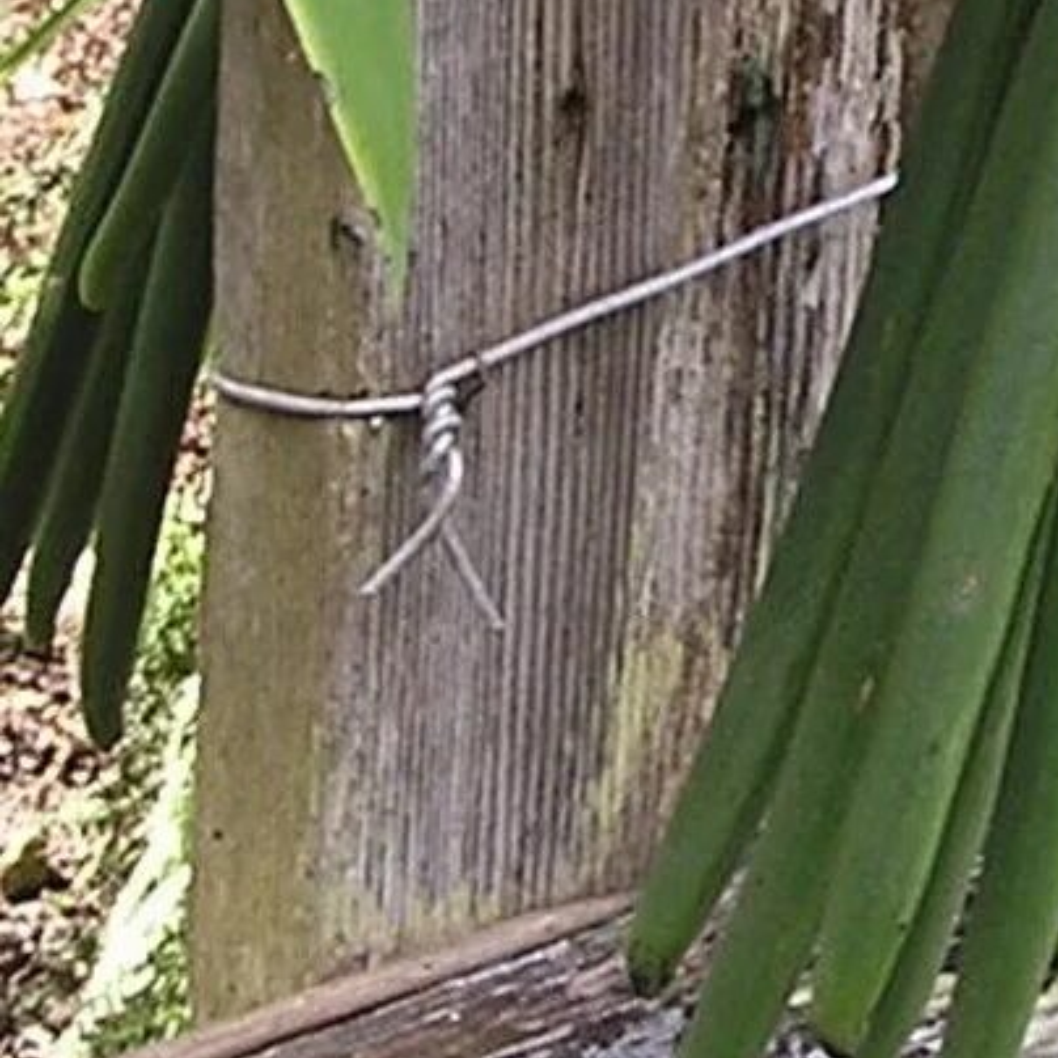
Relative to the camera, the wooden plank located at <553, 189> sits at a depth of 527 mm.
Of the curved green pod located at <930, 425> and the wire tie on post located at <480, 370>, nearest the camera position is the curved green pod.
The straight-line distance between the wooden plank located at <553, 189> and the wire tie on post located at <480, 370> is 24 mm.
